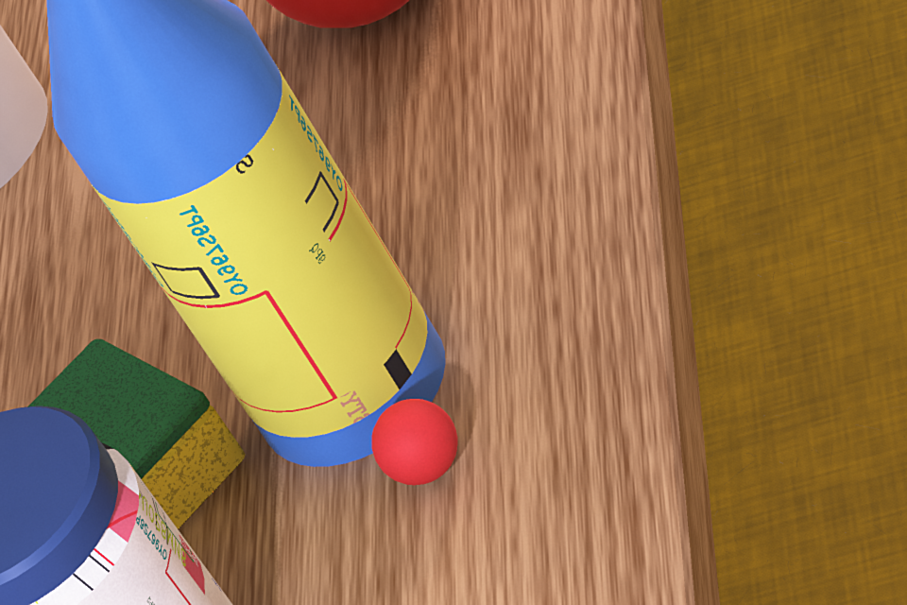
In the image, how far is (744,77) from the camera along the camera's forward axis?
7.260 ft

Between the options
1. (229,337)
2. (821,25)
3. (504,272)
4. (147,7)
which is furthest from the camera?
(821,25)

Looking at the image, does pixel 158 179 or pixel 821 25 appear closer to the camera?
pixel 158 179

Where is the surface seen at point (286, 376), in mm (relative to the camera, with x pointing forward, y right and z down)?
(956, -51, 23)

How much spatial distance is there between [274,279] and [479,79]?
0.608 ft

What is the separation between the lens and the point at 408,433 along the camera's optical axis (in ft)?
3.102

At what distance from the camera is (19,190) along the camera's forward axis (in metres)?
1.154

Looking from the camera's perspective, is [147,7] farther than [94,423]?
No

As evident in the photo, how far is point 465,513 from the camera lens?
0.948 m

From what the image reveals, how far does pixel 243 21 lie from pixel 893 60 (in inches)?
51.54

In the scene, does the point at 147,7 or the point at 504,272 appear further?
the point at 504,272

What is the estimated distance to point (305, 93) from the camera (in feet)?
3.689

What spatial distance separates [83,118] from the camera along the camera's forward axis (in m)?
0.894

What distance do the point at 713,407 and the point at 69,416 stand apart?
45.90 inches

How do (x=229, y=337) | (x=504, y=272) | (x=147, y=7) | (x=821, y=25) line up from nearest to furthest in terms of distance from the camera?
(x=147, y=7) → (x=229, y=337) → (x=504, y=272) → (x=821, y=25)

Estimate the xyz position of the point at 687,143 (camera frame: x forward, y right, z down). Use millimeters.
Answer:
(2190, 165, -112)

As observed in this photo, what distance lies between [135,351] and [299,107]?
16.5 cm

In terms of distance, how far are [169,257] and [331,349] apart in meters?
0.061

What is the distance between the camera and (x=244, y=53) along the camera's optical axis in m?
0.899

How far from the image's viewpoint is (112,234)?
111.3cm

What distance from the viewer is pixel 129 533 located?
0.860 meters

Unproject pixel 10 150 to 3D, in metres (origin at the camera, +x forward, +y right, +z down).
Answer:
(1.158, -0.165, -0.057)

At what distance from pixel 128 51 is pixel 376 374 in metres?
0.144
